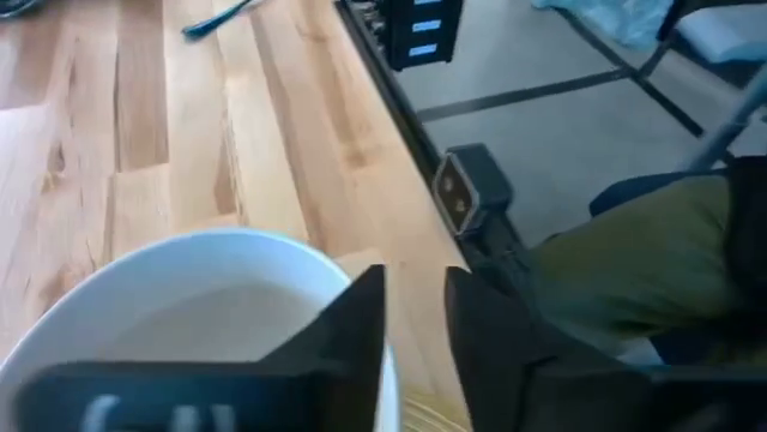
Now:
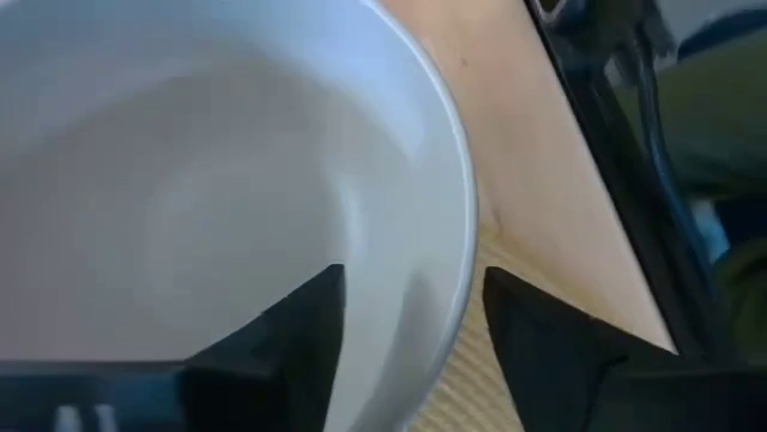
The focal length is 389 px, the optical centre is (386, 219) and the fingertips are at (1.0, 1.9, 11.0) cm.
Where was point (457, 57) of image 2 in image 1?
[398, 261]
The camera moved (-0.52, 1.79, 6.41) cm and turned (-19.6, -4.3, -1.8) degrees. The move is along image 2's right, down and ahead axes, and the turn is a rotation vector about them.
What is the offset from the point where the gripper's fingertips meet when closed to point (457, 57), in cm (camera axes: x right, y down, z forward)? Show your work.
In image 1: (398, 261)
Lens distortion: small
With the camera's turn undone = (398, 261) rotated by (19.6, 4.3, 1.8) degrees = (429, 127)
Parallax in y = 127 - 57 = 70 px
Pixels from centre = 127 - 219 = -92 px
Depth = (focal length · move down - pixels from centre · move ahead) / parallax = (389 · 1.79 - (-92) · 6.41) / 70 = (696.31 - (-589.72)) / 70 = 1286.03 / 70 = 18.4 cm
Right of the camera = (x - centre x) · depth / focal length = (457 - 386) · 18.4 / 389 = 3.4 cm
Down from the camera = (y - centre y) · depth / focal length = (57 - 219) · 18.4 / 389 = -7.7 cm
From the fingertips = (right, down, depth) - fingertips = (3.4, -7.7, 18.4) - (1.0, 1.9, 11.0) = (2.4, -9.6, 7.4) cm
Would closing now pinch that exact spot? no
